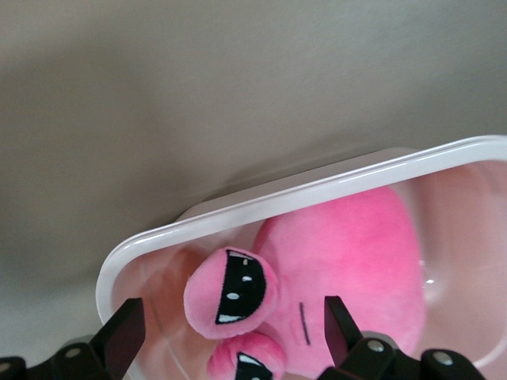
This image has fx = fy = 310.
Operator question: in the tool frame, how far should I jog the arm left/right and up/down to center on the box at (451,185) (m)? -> right: 0.201 m, up: 0.050 m
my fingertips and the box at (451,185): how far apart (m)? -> 0.247 m
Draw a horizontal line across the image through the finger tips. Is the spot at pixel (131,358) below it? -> yes
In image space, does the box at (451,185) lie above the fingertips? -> yes
